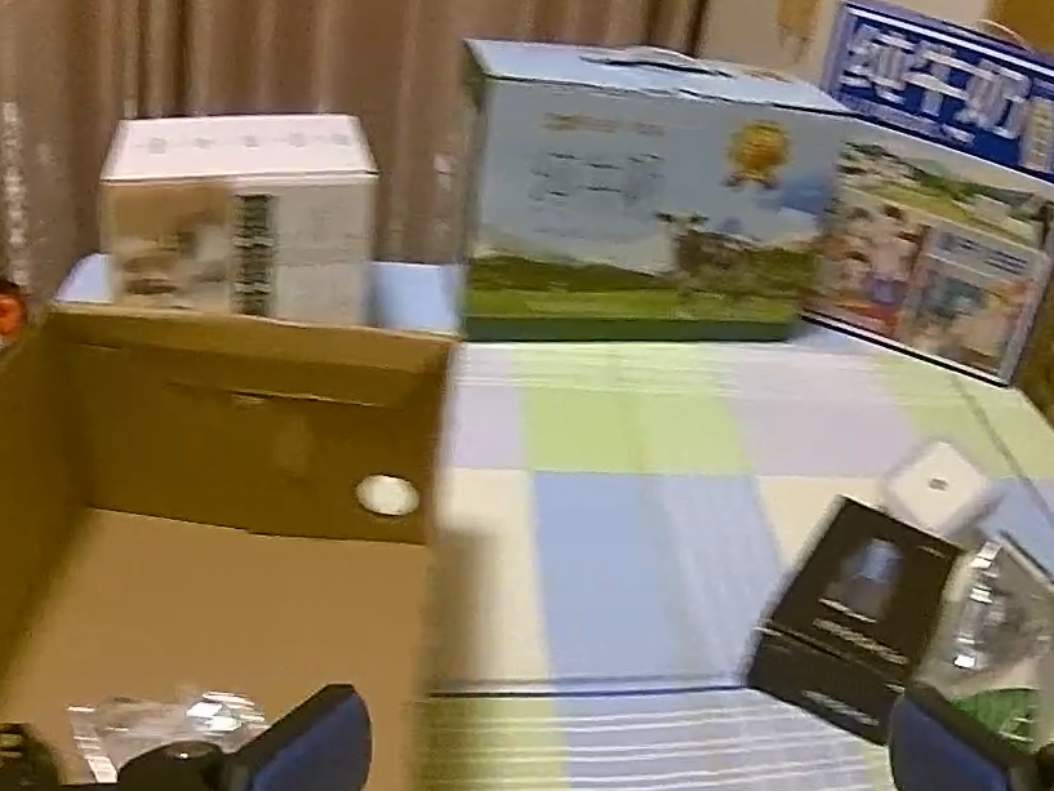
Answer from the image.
Which side should I shove the cardboard box @ (137, 512) from, left or right, so it slides out of the frame across the more distant side edge?
=> Left.
If the arm reached for the image centre instead of the black box @ (846, 635), which way would it need to shift to reach the black box @ (846, 635), right or left?
=> Right.
